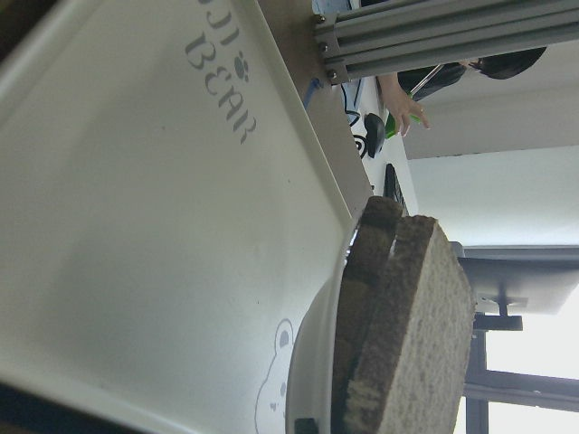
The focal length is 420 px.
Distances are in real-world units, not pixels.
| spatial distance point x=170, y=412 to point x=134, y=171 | 12 centimetres |
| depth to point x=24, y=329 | 15 centimetres |
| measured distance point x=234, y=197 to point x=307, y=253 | 13 centimetres |
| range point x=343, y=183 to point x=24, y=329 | 40 centimetres |
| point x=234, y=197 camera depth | 28 centimetres |
